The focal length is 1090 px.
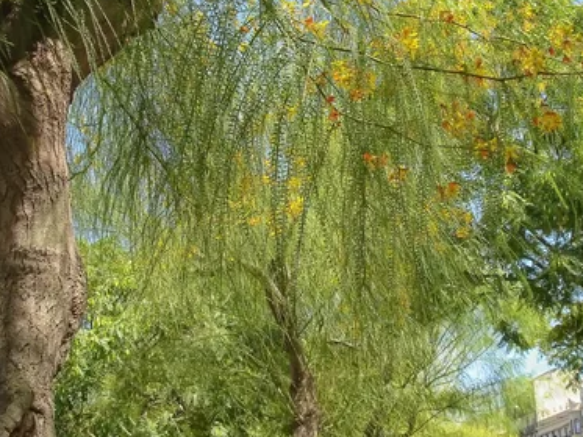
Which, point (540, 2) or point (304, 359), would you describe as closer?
point (540, 2)

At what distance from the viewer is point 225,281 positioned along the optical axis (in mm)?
3028

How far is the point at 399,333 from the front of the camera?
9.59 feet

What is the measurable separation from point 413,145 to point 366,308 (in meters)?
0.41

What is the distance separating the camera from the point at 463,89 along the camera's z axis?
253 centimetres

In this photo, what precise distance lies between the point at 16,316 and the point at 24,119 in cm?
41

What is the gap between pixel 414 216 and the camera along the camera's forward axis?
226cm

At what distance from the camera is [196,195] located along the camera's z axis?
2093 millimetres

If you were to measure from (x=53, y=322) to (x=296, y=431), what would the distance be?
19.1 feet

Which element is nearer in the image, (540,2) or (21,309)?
(21,309)

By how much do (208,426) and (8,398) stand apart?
10325mm

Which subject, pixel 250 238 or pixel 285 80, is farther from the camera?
pixel 250 238

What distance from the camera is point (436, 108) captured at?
2.44m

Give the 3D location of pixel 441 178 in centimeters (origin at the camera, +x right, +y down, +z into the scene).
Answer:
(33, -9, 237)

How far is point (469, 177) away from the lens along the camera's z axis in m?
2.85

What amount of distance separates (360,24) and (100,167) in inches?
31.5

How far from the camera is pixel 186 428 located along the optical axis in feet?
40.5

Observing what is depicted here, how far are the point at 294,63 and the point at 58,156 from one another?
26.6 inches

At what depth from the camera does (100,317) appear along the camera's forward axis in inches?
440

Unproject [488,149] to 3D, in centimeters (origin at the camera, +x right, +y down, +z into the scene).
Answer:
(50, -18, 273)

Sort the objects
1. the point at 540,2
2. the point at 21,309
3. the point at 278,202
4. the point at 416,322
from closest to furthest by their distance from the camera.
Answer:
the point at 278,202 < the point at 21,309 < the point at 416,322 < the point at 540,2

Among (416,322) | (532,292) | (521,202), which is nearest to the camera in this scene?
(416,322)

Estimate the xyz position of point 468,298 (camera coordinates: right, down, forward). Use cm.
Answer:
(55, 25, 342)
